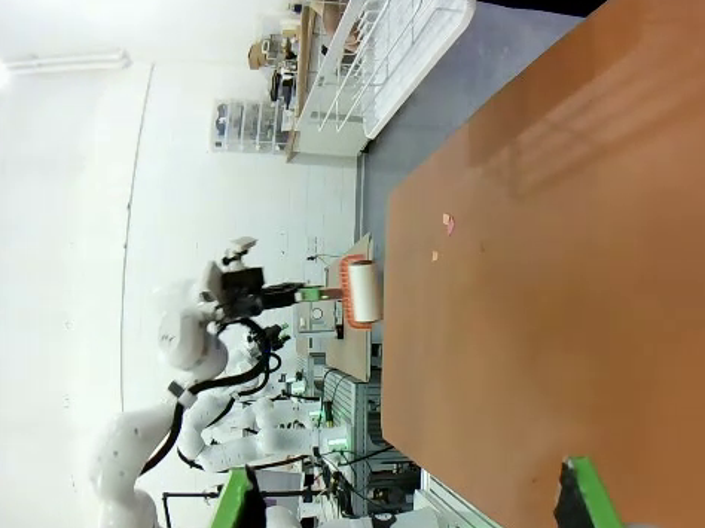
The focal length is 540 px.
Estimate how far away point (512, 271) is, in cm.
73.6
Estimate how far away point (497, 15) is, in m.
2.26
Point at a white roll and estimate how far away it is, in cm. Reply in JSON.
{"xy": [365, 287], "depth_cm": 93.3}
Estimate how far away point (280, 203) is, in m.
3.31
